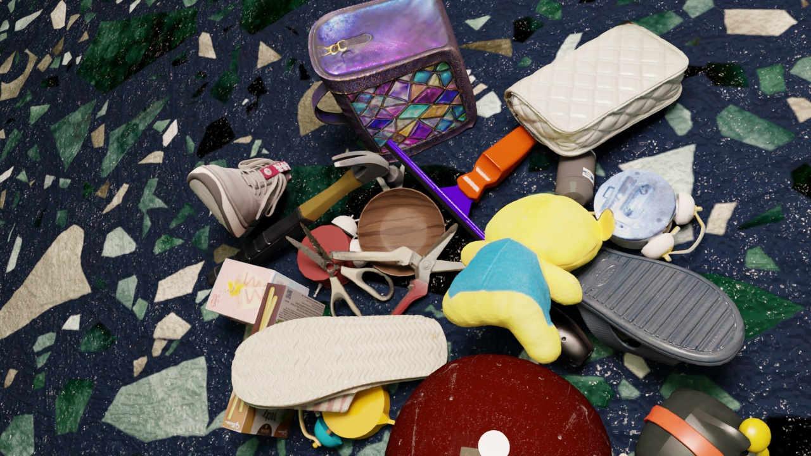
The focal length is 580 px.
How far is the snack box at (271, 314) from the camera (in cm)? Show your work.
Edge pixels: (297, 291), (253, 434)
Real size across the line of sight ≈ 19.9 cm
Size in the image = √((297 − 253)² + (434 − 291)²) = 150 px
Distance = focal length × real size ÷ size in the image = 580 × 19.9 ÷ 150 = 76.9 cm
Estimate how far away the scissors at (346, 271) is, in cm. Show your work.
Edge pixels: (286, 236), (389, 299)
Real size across the line of sight ≈ 16.5 cm
Size in the image = √((389 − 286)² + (299 − 236)²) = 121 px
Distance = focal length × real size ÷ size in the image = 580 × 16.5 ÷ 121 = 79.1 cm
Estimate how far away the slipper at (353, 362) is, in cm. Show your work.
Edge pixels: (231, 380), (443, 328)
Real size across the line of sight ≈ 27.1 cm
Size in the image = √((443 − 231)² + (380 − 328)²) = 218 px
Distance = focal length × real size ÷ size in the image = 580 × 27.1 ÷ 218 = 72.1 cm
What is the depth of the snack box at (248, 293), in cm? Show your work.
Edge pixels: (222, 263), (307, 295)
Real size across the line of sight ≈ 13.0 cm
Size in the image = √((307 − 222)² + (295 − 263)²) = 91 px
Distance = focal length × real size ÷ size in the image = 580 × 13.0 ÷ 91 = 82.9 cm
